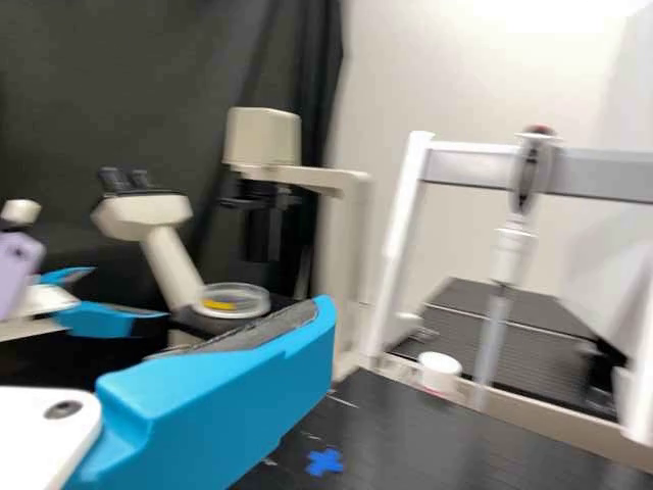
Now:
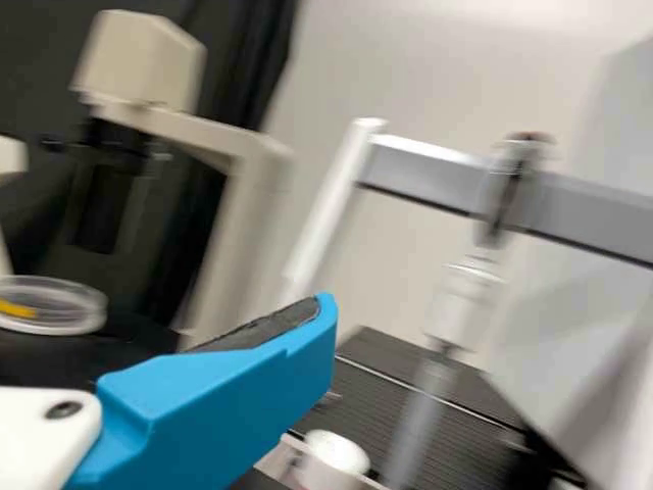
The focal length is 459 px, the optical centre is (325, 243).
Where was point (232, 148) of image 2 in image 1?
[335, 183]
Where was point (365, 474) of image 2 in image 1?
[460, 376]
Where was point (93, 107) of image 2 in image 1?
[241, 173]
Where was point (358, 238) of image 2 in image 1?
[436, 202]
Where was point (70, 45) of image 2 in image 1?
[181, 100]
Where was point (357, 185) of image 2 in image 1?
[422, 181]
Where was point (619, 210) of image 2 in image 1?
[619, 167]
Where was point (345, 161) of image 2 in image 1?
[410, 167]
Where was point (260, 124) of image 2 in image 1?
[332, 117]
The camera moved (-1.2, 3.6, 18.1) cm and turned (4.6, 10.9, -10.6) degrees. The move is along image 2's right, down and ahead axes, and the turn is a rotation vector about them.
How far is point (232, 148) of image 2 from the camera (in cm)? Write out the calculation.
Match in image 1: (335, 183)
Lens distortion: small
Without the rotation = (335, 183) rotated by (-4.6, -10.9, 10.6) degrees = (255, 214)
Parallax in y = 214 − 148 = 66 px
Pixels from centre = 214 − 243 = -29 px
Depth = (focal length × move down − pixels from centre × move ahead) ÷ parallax = (459 × 3.6 − (-29) × 18.1) ÷ 66 = (1652.4 − (-524.9)) ÷ 66 = 2177.3 ÷ 66 = 33.0 cm
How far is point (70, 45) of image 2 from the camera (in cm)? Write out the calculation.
Match in image 1: (181, 100)
Lens distortion: small
Without the rotation = (181, 100) rotated by (-4.6, -10.9, 10.6) degrees = (111, 97)
Parallax in y = 97 − 45 = 52 px
Pixels from centre = 97 − 243 = -146 px
Depth = (focal length × move down − pixels from centre × move ahead) ÷ parallax = (459 × 3.6 − (-146) × 18.1) ÷ 52 = (1652.4 − (-2642.6)) ÷ 52 = 4295 ÷ 52 = 82.6 cm
